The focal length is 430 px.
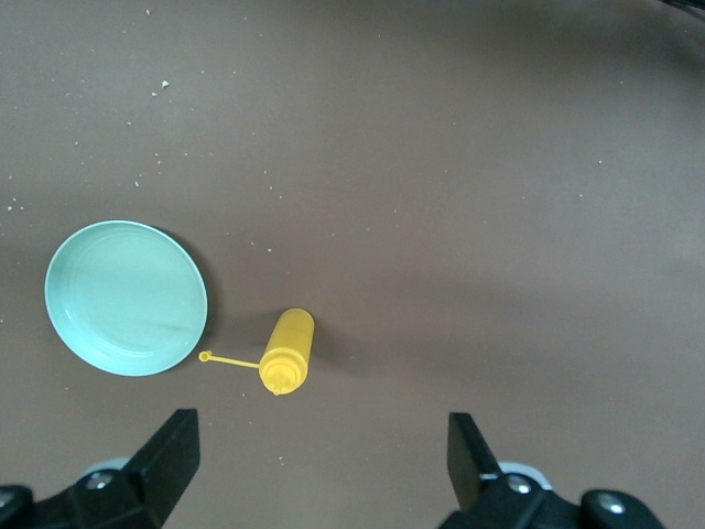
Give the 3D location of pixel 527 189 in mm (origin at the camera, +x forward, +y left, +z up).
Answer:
(525, -212, 96)

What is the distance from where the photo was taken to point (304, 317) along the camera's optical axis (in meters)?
0.527

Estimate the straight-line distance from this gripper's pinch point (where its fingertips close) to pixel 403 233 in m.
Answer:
0.390

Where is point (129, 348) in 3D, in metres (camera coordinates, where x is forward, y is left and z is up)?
(0.554, 0.295, -0.108)

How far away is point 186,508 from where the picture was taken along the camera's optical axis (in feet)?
1.995

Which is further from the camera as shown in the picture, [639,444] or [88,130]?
[639,444]

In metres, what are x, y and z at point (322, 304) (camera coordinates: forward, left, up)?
(0.550, 0.042, -0.049)

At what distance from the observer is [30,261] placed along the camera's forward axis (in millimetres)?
537

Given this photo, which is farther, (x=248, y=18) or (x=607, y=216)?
(x=607, y=216)

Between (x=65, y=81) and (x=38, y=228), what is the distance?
0.183m

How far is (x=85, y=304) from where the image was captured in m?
0.541

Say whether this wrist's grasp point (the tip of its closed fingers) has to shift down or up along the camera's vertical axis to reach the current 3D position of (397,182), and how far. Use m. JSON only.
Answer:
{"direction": "up", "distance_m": 0.162}

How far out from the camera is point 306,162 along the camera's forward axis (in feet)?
1.693

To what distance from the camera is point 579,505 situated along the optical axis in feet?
0.328

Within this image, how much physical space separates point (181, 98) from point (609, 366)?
2.120 feet

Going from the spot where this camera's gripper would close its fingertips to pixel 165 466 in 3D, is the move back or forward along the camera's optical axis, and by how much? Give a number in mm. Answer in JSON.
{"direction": "back", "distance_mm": 40}

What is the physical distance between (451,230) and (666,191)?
0.274 meters

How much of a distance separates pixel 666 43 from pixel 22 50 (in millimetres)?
750

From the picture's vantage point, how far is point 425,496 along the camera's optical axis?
1.990 ft

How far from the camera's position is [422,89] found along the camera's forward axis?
50.2 centimetres

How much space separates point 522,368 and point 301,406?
0.302 meters

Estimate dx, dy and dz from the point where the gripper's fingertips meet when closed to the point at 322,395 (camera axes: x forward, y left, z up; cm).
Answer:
(41.1, 3.4, -11.4)

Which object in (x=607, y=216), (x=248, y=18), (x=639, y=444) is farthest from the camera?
(x=639, y=444)

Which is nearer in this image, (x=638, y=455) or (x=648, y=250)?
(x=648, y=250)

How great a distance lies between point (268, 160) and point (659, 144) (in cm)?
47.8

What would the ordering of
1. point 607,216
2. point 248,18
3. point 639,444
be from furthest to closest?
point 639,444 > point 607,216 > point 248,18

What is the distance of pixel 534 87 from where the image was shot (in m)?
0.503
